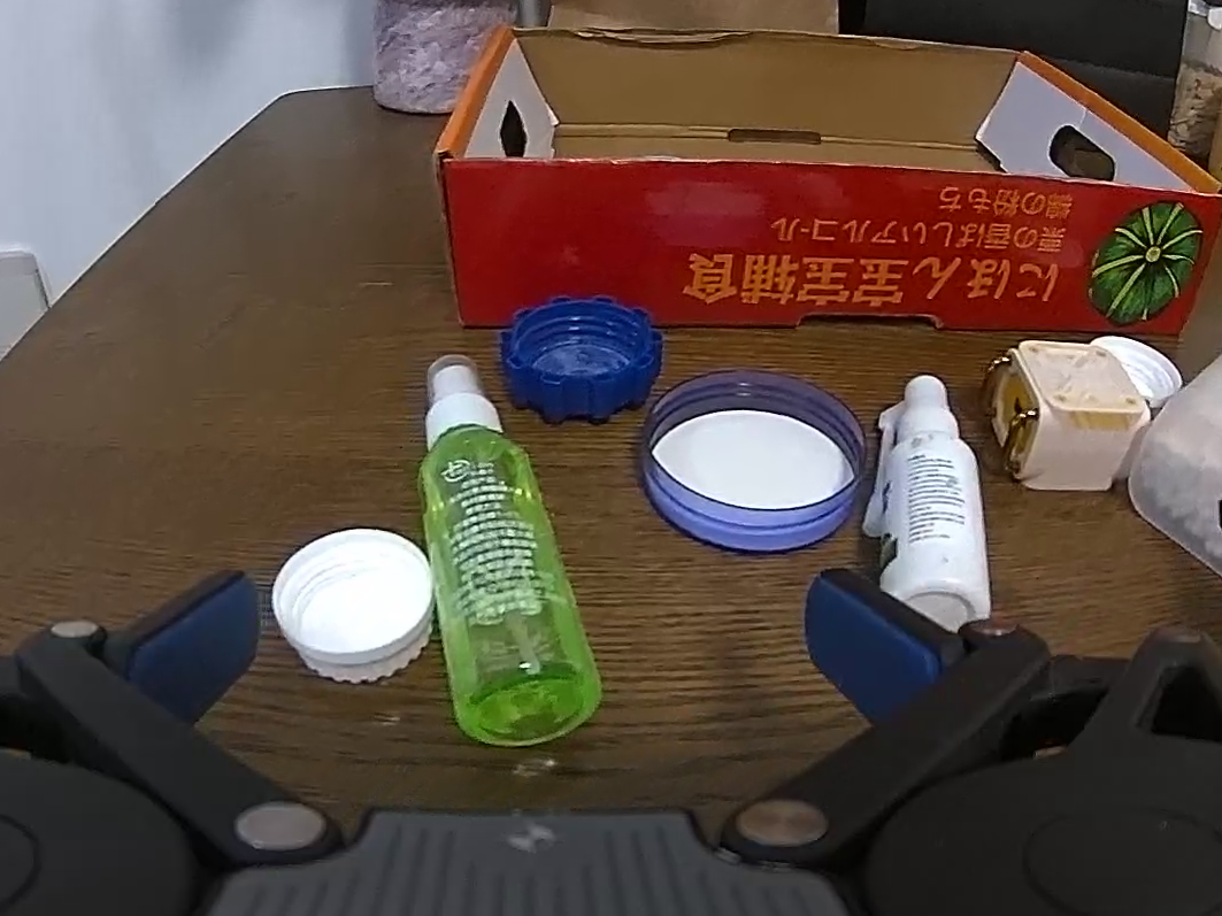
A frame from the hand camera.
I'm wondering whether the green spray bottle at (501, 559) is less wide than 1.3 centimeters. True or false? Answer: false
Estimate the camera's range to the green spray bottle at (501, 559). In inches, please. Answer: It's 7.7 inches away.
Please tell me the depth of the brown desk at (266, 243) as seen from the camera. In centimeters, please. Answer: Depth: 41.7 centimeters.
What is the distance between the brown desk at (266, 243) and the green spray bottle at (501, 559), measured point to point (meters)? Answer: I'd say 0.278 meters.
